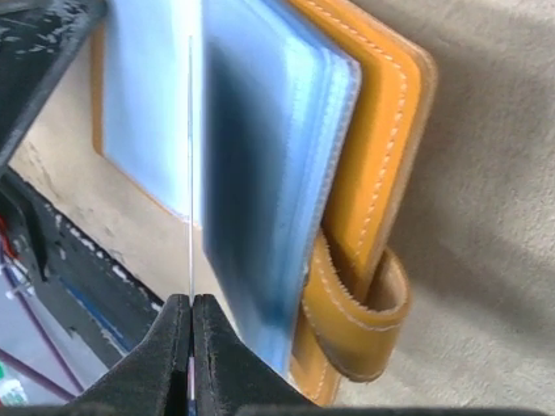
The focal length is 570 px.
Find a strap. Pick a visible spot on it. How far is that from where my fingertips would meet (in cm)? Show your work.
Where the fingertips would meet: pixel (192, 304), depth ≈ 15.0 cm
Strap: pixel (356, 327), depth ≈ 11.5 cm
Ahead = object depth - fingertip depth = 11.5 - 15.0 = -3.5 cm
Right of the fingertips ≈ 3.3 cm
Down from the fingertips ≈ 0.1 cm
Total distance = sqrt(ahead^2 + right^2 + down^2) = sqrt((-3.5)^2 + 3.3^2 + 0.1^2) = 4.8 cm
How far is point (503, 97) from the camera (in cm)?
10.7
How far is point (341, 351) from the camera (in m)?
0.12
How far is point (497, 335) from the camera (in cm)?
13.1
